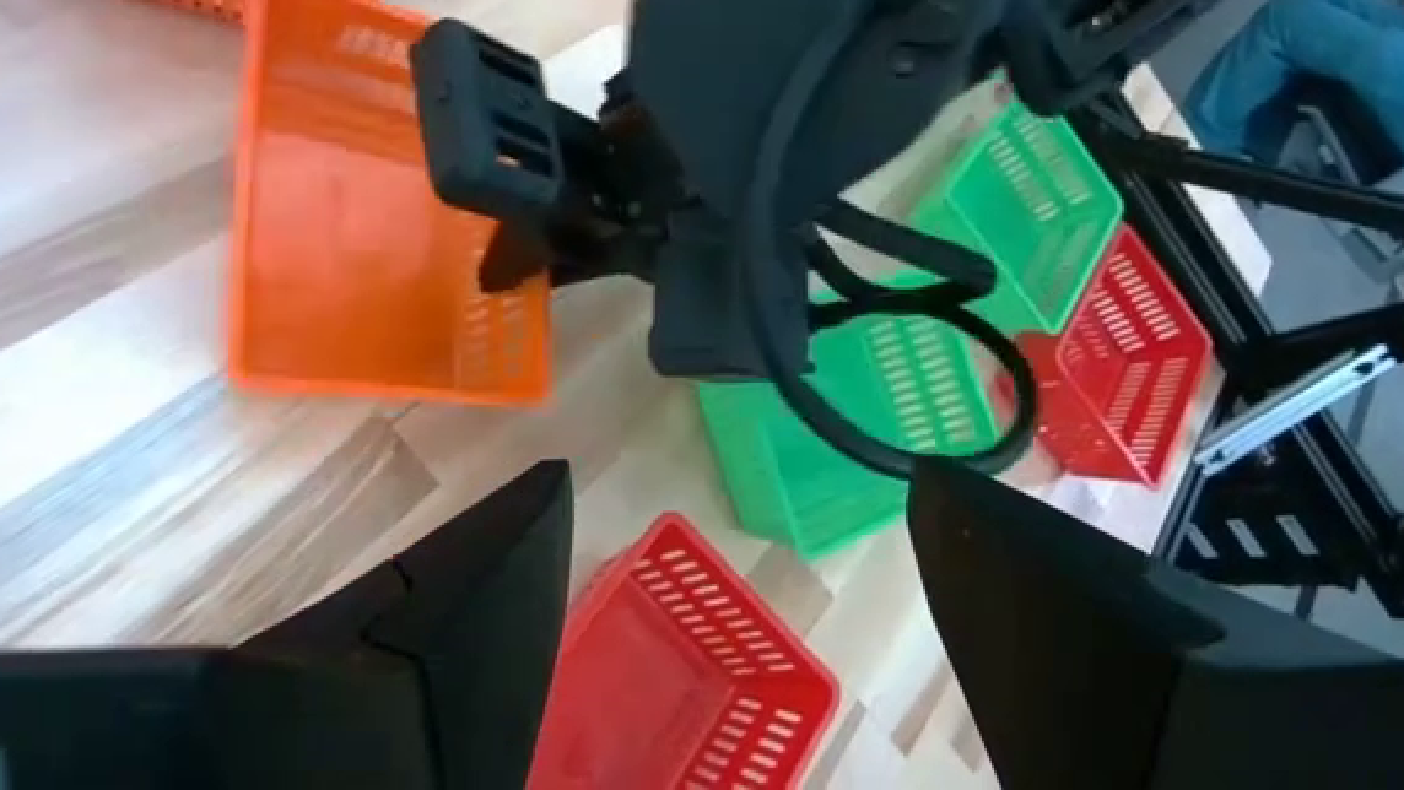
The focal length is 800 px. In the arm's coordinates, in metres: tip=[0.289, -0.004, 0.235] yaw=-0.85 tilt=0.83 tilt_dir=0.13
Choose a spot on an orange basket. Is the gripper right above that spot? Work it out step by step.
Orange basket: at (362, 312)
Where the gripper would land: (369, 569)
Error right in the picture ≈ -0.015 m
Error up in the picture ≈ 0.102 m
Picture right, in the arm's axes = (cos(yaw), sin(yaw)) = (cos(-0.85), sin(-0.85)) = (0.660, -0.751)
Picture up, in the arm's axes = (-sin(yaw), cos(yaw)) = (0.751, 0.660)
Move = error right × picture right + error up × picture up = -0.015 × (0.660, -0.751) + 0.102 × (0.751, 0.660) = (0.067, 0.079) m
Target = tip + move = (0.289, -0.004) + (0.067, 0.079) = (0.356, 0.075) m
Distance to move = √(0.067² + 0.079²) = 0.104 m
Lined up (within 0.02 m)? 0.104 ≥ 0.02, so no
